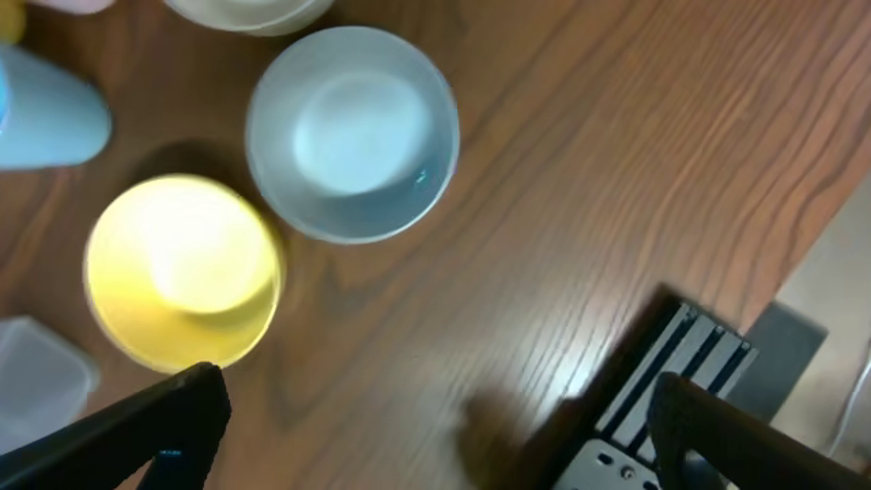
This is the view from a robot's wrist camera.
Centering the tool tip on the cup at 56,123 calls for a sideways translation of 21.8 cm to the left.
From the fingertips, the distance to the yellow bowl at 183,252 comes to 27.2 cm.
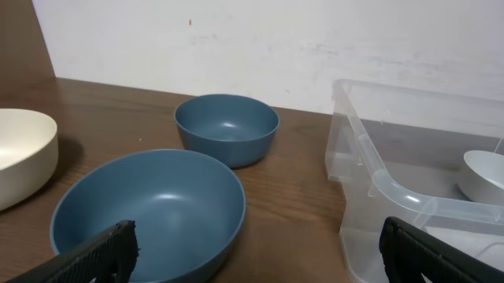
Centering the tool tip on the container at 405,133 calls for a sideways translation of 24.8 cm to the right.
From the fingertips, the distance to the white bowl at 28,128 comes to 40.2 cm.
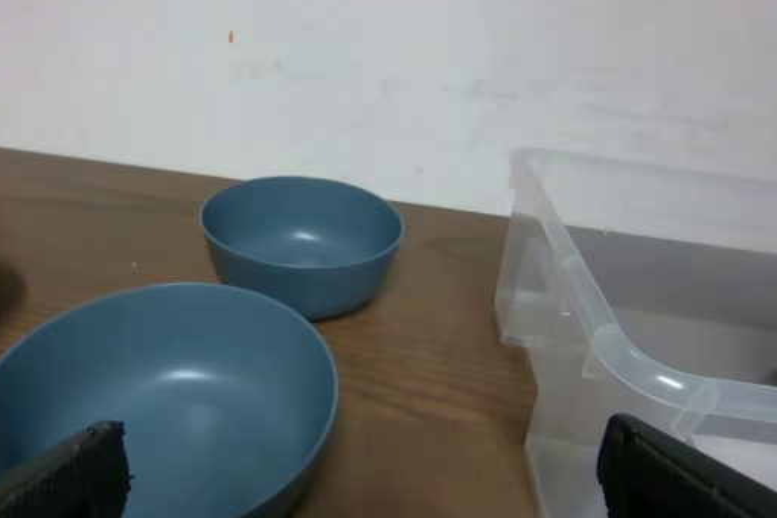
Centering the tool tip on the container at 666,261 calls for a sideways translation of 26.6 cm to the right.
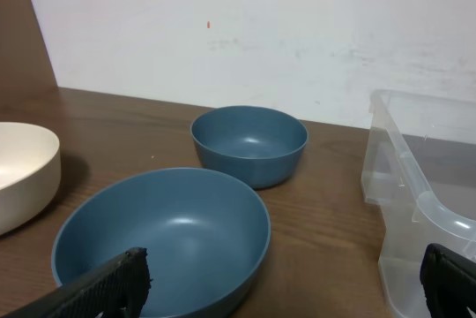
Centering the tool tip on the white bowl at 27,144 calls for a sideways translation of 30.8 cm to the left.
